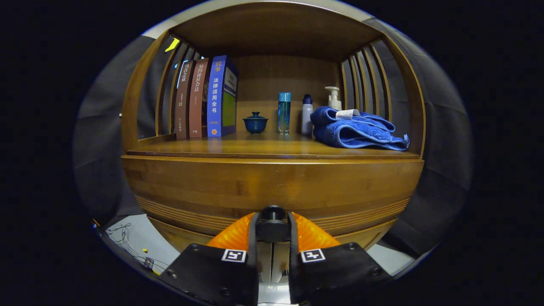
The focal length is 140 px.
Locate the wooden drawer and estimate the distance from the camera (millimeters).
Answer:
[272, 186], 143 millimeters

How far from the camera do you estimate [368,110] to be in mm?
322

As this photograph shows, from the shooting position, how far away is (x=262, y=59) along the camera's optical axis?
1.321 feet

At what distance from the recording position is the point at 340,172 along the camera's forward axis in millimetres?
140

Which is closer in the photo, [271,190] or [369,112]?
[271,190]

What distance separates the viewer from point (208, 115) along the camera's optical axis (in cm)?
30.9

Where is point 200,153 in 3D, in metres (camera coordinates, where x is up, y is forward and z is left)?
(0.007, 0.145, 0.086)

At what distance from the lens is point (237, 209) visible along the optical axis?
14.9 centimetres

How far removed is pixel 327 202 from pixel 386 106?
0.305 meters

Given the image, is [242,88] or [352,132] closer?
[352,132]

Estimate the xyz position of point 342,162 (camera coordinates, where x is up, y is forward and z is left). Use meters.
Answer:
(-0.005, 0.141, -0.074)

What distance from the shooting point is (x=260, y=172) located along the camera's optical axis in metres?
0.139

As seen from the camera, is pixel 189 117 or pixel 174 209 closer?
pixel 174 209

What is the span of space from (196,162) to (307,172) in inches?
4.68

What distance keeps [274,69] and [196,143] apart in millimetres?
428

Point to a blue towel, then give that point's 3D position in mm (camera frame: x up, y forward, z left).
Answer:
(355,132), at (48, 191, -126)

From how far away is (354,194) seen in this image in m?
0.148

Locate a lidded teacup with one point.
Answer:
(255, 123)

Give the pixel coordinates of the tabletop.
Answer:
(272, 148)

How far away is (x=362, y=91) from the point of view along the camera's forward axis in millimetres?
323

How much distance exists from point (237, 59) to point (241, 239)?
2.017 feet
